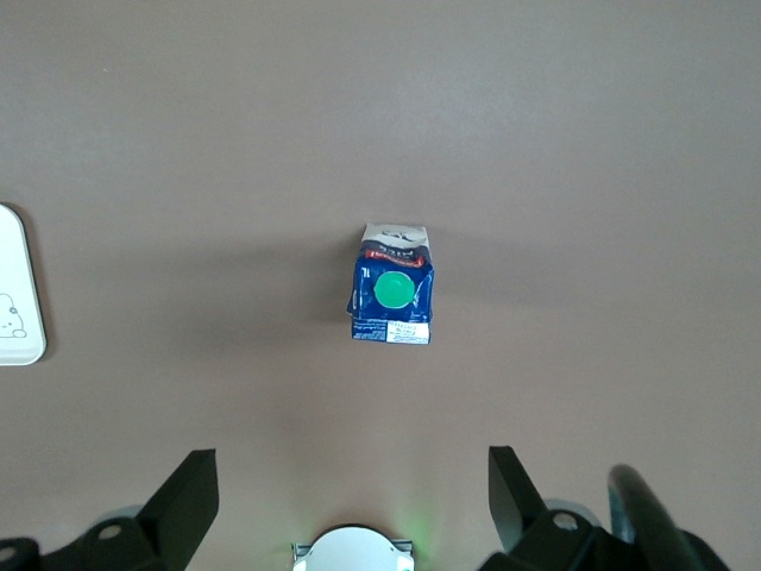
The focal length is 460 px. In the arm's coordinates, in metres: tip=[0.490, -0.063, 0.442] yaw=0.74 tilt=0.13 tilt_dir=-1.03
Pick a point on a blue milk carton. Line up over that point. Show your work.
Blue milk carton: pixel (389, 303)
Where the gripper would land: (374, 288)
Error right in the image ≈ 0.013 m
Error up in the image ≈ -0.013 m
Image right, in the arm's axes = (cos(yaw), sin(yaw)) = (cos(0.74), sin(0.74)) = (0.738, 0.674)
Image up, in the arm's axes = (-sin(yaw), cos(yaw)) = (-0.674, 0.738)
Move = error right × image right + error up × image up = 0.013 × (0.738, 0.674) + (-0.013) × (-0.674, 0.738) = (0.018, -0.001) m
New position = tip + move = (0.490, -0.063) + (0.018, -0.001) = (0.508, -0.064) m
Length of the move = √(0.018² + (-0.001)²) = 0.018 m
Lined up already (within 0.02 m)? 0.018 < 0.02, so yes
